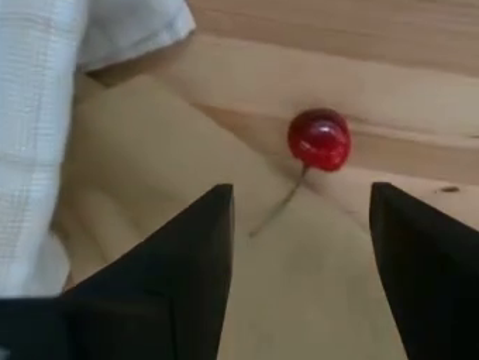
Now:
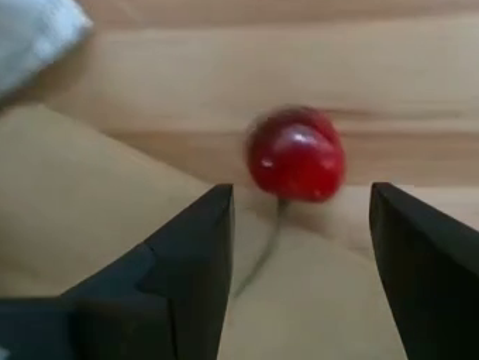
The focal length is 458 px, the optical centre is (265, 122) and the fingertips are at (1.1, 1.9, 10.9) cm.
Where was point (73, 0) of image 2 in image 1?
[189, 10]
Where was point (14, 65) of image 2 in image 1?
[137, 45]
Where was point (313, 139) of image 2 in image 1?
[334, 132]
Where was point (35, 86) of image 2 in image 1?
[144, 61]
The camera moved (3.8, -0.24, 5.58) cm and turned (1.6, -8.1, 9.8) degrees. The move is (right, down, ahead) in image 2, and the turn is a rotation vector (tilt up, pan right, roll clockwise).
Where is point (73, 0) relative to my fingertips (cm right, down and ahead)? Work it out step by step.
In image 1: (189, 10)
Lens distortion: small
Without the rotation = (189, 10) rotated by (-1.6, 8.1, -9.8) degrees = (238, 34)
Disparity in x = 238 - 73 = 165 px
Pixels from centre = 238 - 265 = -27 px
Depth = (focal length * move right - pixels from centre * move ahead) / disparity = (458 * 3.8 - (-27) * 5.58) / 165 = (1740.4 - (-150.66)) / 165 = 1891.06 / 165 = 11.5 cm
Right of the camera = (x - centre x) * depth / focal length = (73 - 265) * 11.5 / 458 = -4.8 cm
Down from the camera = (y - centre y) * depth / focal length = (0 - 122) * 11.5 / 458 = -3.1 cm
Offset = (right, down, depth) - fingertips = (-4.8, -3.1, 11.5) - (1.1, 1.9, 10.9) = (-5.9, -5.0, 0.6) cm
Between the fingers? no
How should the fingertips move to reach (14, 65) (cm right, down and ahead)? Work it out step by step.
In image 1: (137, 45)
Lens distortion: small
Without the rotation = (137, 45) rotated by (-1.6, 8.1, -9.8) degrees = (195, 77)
Disparity in x = 195 - 14 = 181 px
Pixels from centre = 195 - 265 = -70 px
Depth = (focal length * move right - pixels from centre * move ahead) / disparity = (458 * 3.8 - (-70) * 5.58) / 181 = (1740.4 - (-390.6)) / 181 = 2131 / 181 = 11.8 cm
Right of the camera = (x - centre x) * depth / focal length = (14 - 265) * 11.8 / 458 = -6.5 cm
Down from the camera = (y - centre y) * depth / focal length = (65 - 122) * 11.8 / 458 = -1.5 cm
Offset = (right, down, depth) - fingertips = (-6.5, -1.5, 11.8) - (1.1, 1.9, 10.9) = (-7.6, -3.4, 0.9) cm
Between the fingers? no
